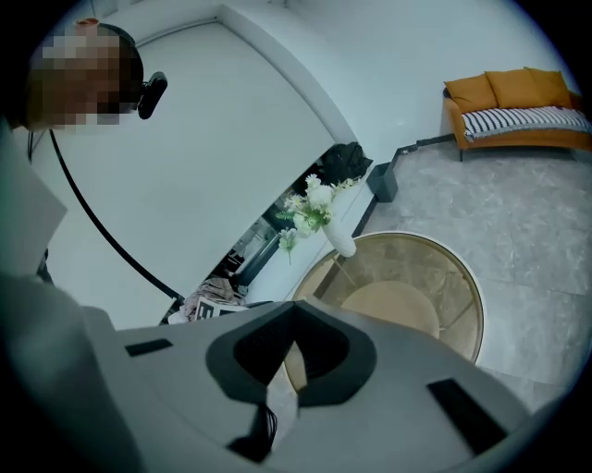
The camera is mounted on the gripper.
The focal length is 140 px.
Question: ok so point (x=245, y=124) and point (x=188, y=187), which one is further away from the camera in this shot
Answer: point (x=245, y=124)

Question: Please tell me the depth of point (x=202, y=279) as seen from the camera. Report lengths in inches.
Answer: 29.4

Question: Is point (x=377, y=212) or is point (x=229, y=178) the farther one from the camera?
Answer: point (x=377, y=212)

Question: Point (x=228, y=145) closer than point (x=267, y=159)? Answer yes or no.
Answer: Yes

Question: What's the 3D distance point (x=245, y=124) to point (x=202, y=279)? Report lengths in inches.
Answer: 41.3

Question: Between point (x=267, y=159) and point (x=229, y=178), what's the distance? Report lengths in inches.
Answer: 11.5

